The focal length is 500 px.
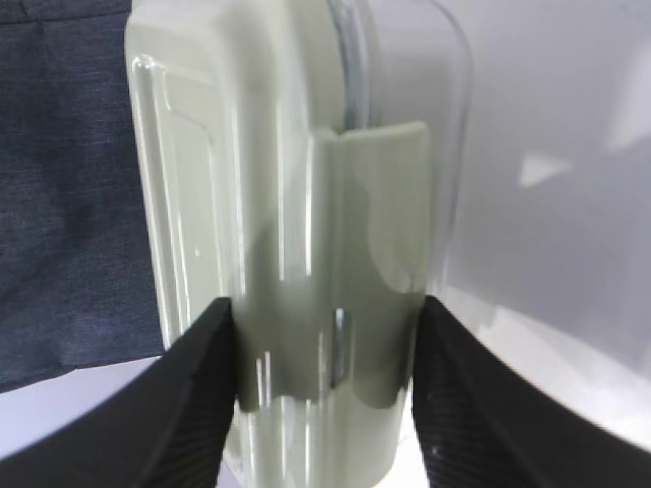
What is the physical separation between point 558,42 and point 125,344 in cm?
31.6

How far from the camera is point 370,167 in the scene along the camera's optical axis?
91mm

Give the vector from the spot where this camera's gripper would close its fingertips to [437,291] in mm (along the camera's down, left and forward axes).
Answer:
(-6, -34, 30)

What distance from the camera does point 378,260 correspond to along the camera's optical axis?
3.96 inches

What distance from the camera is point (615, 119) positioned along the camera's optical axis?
0.10 m

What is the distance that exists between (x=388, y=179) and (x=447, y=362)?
35 millimetres

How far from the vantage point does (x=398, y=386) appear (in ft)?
0.39

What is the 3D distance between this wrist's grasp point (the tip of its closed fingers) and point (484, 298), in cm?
4.6

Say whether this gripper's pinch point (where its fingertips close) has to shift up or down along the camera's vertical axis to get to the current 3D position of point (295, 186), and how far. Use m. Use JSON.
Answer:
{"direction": "up", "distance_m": 0.033}

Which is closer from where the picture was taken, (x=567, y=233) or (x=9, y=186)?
(x=567, y=233)

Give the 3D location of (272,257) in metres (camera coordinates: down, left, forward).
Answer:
(0.007, 0.011, 0.101)

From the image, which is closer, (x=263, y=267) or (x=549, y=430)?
(x=549, y=430)

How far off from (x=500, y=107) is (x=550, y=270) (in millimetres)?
40

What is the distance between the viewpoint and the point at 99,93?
0.902ft

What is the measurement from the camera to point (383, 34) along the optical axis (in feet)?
0.47

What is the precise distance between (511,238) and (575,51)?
45 millimetres

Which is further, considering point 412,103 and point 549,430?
point 412,103

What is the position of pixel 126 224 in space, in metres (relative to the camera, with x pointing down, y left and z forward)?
(-0.001, 0.119, 0.296)

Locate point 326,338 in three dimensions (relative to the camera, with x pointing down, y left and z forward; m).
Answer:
(0.024, 0.000, 0.104)

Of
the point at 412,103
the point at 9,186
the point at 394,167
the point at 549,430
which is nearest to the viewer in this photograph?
the point at 549,430

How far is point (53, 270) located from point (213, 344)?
0.765 ft

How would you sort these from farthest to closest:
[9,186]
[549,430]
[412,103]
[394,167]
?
[9,186], [412,103], [394,167], [549,430]

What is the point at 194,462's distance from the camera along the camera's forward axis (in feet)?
0.26

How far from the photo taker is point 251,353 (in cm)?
11.4

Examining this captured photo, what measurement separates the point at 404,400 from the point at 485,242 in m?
0.04

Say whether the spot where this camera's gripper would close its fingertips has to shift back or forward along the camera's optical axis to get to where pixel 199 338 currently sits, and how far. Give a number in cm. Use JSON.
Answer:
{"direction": "back", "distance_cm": 2.6}

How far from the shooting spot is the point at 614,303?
0.10 meters
